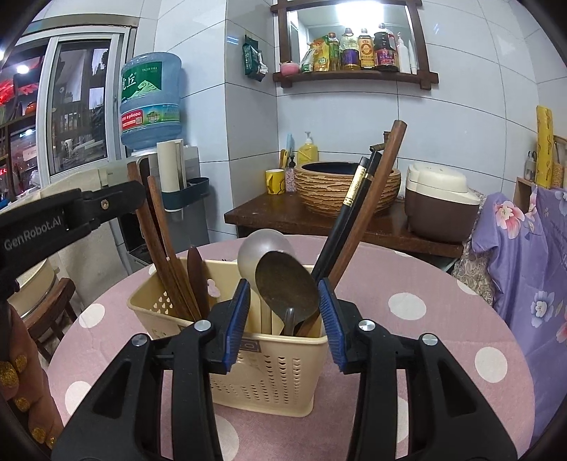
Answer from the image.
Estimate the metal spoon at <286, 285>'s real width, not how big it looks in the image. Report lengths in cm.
Roughly 2.8 cm
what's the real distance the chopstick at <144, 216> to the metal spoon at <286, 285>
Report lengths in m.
Roughly 0.122 m
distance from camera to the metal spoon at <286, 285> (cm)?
Roughly 11.2 cm
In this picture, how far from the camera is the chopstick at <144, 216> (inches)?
Roughly 5.7 in
